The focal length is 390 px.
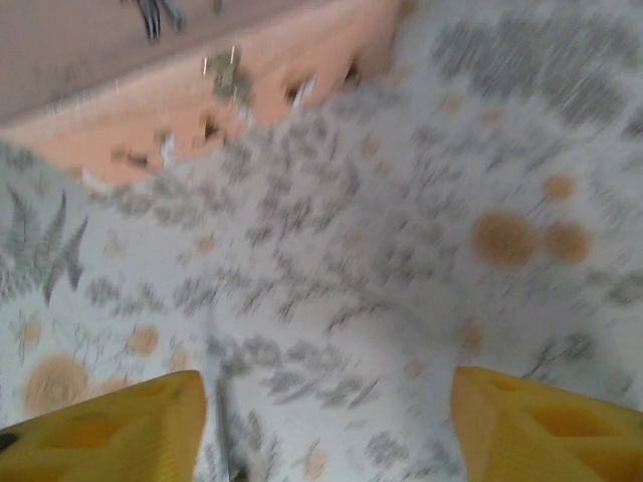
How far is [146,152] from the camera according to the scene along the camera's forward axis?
0.251m

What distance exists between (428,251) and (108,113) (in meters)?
0.203

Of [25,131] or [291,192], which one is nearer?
[25,131]

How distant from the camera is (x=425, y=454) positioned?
21.8cm

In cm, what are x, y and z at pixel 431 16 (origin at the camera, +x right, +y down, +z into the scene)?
(8.5, -17.7, 30.7)

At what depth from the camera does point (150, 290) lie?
0.251 m

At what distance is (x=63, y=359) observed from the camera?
0.240 m

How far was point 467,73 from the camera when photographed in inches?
11.44

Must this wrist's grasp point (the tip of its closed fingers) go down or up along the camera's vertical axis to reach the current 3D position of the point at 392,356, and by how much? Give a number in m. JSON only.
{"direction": "down", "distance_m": 0.034}

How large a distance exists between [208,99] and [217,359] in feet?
0.514

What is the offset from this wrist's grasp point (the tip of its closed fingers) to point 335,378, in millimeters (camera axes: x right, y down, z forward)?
(5, 46, 138)

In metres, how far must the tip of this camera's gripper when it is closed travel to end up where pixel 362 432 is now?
0.150

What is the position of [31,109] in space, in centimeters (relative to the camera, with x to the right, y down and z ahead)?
(-14.6, -6.5, 19.3)

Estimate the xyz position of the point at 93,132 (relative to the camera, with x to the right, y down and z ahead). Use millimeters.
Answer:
(-129, -61, 217)

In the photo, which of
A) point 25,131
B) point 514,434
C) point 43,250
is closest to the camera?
point 514,434

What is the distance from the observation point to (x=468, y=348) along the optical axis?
0.234 metres

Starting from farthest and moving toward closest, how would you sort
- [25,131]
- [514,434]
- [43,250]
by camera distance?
[43,250] > [25,131] > [514,434]

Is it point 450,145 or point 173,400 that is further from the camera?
point 450,145

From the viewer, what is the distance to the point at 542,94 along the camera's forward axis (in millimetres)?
283

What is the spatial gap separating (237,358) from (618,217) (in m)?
0.261

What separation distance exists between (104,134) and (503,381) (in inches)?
9.16

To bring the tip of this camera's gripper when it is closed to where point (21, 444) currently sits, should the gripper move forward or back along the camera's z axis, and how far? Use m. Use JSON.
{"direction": "back", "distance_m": 0.031}

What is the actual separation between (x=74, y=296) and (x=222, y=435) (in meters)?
0.131

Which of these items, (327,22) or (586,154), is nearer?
(327,22)

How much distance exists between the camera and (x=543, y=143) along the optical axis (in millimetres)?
272

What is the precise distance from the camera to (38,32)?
207 millimetres

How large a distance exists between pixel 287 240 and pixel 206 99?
9.9 centimetres
